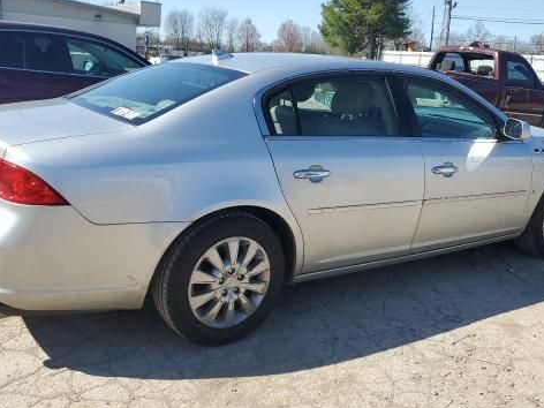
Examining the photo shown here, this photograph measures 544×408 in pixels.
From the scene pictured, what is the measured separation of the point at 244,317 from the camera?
3.08 m

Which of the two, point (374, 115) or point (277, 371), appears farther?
point (374, 115)

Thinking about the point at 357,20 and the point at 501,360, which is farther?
the point at 357,20

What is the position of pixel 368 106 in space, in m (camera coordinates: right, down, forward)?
(0.62, -0.63, 3.58)

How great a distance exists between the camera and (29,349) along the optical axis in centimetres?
293

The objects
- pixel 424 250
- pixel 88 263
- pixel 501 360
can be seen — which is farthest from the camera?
pixel 424 250

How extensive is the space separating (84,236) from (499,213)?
2.99 metres

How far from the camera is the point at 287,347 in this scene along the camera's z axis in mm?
3097

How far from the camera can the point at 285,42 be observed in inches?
2613

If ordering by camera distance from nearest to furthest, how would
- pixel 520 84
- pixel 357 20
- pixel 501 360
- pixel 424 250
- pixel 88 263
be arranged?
pixel 88 263, pixel 501 360, pixel 424 250, pixel 520 84, pixel 357 20

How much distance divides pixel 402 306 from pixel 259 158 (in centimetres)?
149

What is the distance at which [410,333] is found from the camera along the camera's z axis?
334cm

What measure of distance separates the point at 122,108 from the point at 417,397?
2164 millimetres

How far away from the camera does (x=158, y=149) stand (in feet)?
8.83

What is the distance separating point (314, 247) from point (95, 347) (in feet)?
4.28

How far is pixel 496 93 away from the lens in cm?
962

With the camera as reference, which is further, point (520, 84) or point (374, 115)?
point (520, 84)

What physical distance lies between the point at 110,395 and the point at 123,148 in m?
1.15

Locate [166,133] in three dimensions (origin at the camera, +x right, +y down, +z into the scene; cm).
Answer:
(-52, -35, 276)

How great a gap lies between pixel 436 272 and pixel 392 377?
155 centimetres

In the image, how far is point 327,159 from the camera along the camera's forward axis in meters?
3.17

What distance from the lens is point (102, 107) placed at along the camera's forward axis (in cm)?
324

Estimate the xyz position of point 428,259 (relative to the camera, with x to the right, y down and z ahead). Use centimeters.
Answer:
(125, 45, 450)
